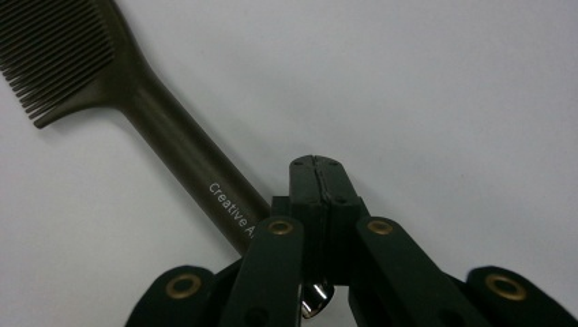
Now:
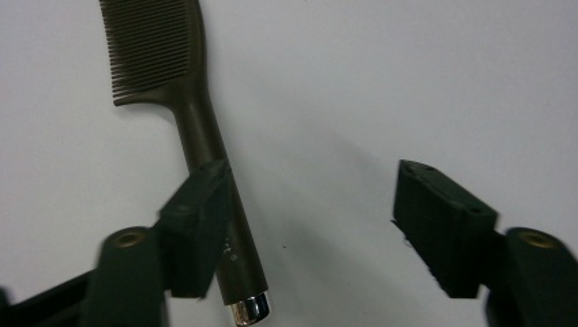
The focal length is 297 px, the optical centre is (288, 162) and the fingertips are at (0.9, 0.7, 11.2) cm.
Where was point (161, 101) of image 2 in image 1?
[97, 102]
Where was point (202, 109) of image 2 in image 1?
[155, 91]
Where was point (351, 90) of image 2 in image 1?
[346, 77]
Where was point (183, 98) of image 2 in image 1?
[126, 86]
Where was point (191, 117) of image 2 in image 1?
[147, 104]
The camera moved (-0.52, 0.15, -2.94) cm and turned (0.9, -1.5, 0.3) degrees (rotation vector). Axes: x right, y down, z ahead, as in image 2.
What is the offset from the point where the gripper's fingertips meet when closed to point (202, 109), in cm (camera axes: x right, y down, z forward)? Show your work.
In image 1: (155, 91)
Lens distortion: small
Without the rotation = (155, 91) rotated by (-0.9, 1.5, -0.3) degrees = (164, 97)
Parallax in x = 164 − 202 = -38 px
Pixels from centre = 164 − 288 = -124 px
Depth = (focal length × move right − pixels from centre × move ahead) / parallax = (297 × (-0.52) − (-124) × (-2.94)) / (-38) = (-154.44 − 364.56) / (-38) = -519 / (-38) = 13.7 cm
Right of the camera = (x − centre x) × depth / focal length = (202 − 288) × 13.7 / 297 = -4.0 cm
Down from the camera = (y − centre y) × depth / focal length = (109 − 162) × 13.7 / 297 = -2.4 cm
Offset = (right, down, depth) − fingertips = (-4.0, -2.4, 13.7) − (0.9, 0.7, 11.2) = (-4.9, -3.1, 2.5) cm
Would the fingertips close on that exact spot? no
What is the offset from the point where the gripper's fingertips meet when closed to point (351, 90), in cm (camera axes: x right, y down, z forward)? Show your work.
In image 1: (346, 77)
Lens distortion: small
Without the rotation = (346, 77) rotated by (-0.9, 1.5, -0.3) degrees = (353, 81)
Parallax in y = 81 − 90 = -9 px, too small to triangulate
Depth by eye ≈ 17.0 cm
Right of the camera = (x − centre x) × depth / focal length = (351 − 288) × 17.0 / 297 = 3.6 cm
Down from the camera = (y − centre y) × depth / focal length = (90 − 162) × 17.0 / 297 = -4.1 cm
Offset = (right, down, depth) − fingertips = (3.6, -4.1, 17.0) − (0.9, 0.7, 11.2) = (2.7, -4.8, 5.8) cm
Would the fingertips close on that exact spot? no
